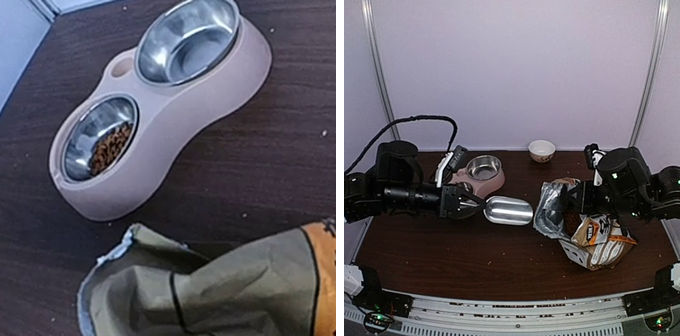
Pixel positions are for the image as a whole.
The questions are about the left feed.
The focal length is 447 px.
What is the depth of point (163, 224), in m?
0.456
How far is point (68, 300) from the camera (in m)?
0.465
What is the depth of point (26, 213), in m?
0.561
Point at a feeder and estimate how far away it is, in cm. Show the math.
Pixel: (239, 73)
Edge pixels: (62, 195), (244, 17)
Size in the image = √((244 - 62)² + (195 - 17)²) = 255 px
True size ≈ 28.1 cm
Depth = focal length · true size / size in the image = 447 · 28.1 / 255 = 49.3 cm
